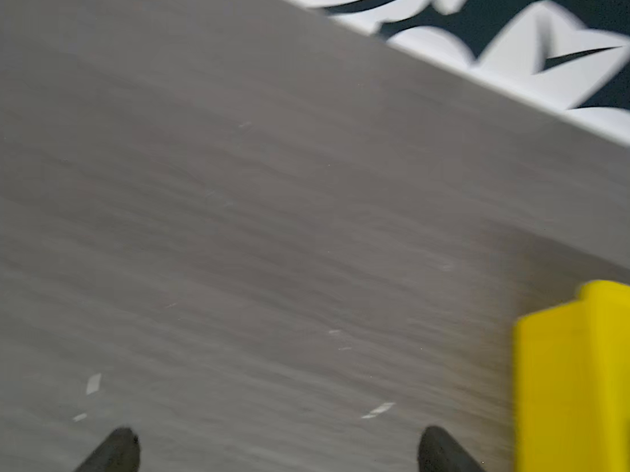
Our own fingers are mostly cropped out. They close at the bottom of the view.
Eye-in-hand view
Looking down the gripper's axis, the fingertips are behind the bin at column 573, row 380 by 12.6 cm.
The lateral correction needed for the bin at column 573, row 380 is to the right.
